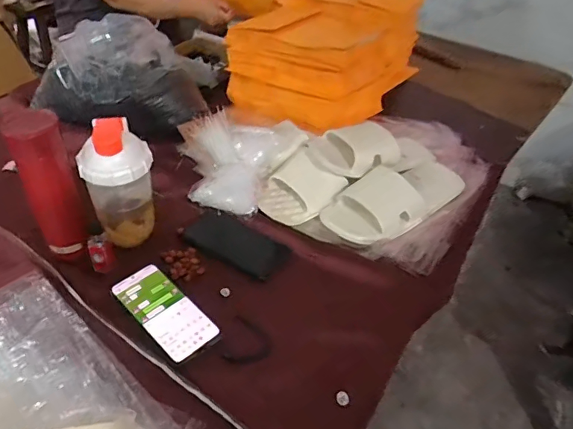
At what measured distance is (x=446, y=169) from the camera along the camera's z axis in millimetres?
996

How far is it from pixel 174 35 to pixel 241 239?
0.942 m

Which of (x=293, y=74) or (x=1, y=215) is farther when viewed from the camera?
(x=293, y=74)

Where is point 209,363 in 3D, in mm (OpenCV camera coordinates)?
(-95, 184, 569)

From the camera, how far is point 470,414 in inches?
56.89

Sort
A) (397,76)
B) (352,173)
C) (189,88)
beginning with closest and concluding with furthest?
(352,173) → (189,88) → (397,76)

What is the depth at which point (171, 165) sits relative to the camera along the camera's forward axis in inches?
35.90

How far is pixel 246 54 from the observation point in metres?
1.034

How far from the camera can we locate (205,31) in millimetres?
1344

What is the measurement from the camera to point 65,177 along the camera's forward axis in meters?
0.620

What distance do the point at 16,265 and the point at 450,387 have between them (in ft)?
4.327

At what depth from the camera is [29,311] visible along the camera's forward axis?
595mm

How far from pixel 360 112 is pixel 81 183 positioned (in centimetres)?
68.4

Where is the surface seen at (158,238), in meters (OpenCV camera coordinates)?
(-0.202, 0.038, 0.728)

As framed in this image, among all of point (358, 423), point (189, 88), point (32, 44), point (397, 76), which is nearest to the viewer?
point (358, 423)

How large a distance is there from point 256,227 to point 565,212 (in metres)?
2.052

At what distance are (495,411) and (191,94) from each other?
1284mm

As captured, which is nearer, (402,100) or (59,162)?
(59,162)

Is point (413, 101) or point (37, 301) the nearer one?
point (37, 301)

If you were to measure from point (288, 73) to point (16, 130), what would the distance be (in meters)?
0.590

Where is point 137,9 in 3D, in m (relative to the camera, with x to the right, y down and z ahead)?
(-0.419, -0.572, 1.325)

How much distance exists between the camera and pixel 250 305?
66.0 cm

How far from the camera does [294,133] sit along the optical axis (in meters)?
0.894
